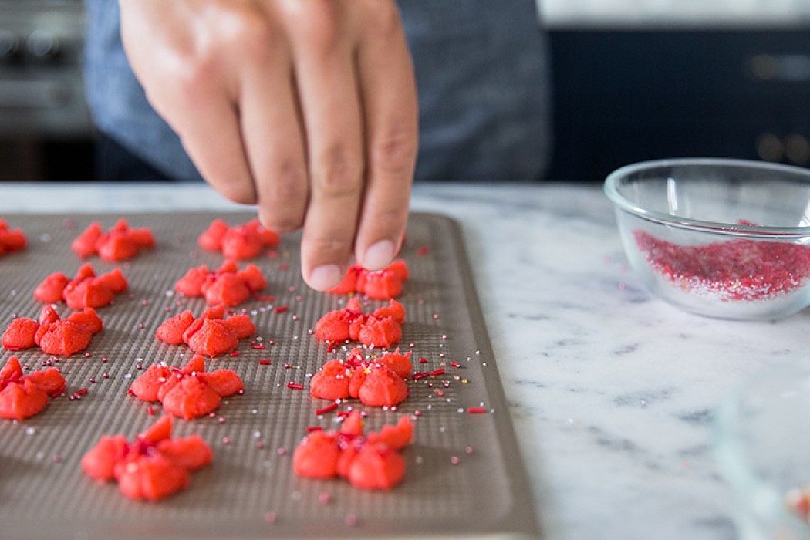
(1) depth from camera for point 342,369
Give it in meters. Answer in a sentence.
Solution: Measured from the camera, point 342,369 is 0.43 m away.
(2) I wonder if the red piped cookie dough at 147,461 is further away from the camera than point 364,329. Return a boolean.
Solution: false
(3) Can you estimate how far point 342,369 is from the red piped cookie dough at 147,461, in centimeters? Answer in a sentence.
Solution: Taking depth into account, the red piped cookie dough at 147,461 and point 342,369 are 8 cm apart.
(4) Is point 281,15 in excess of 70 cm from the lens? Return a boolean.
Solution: false
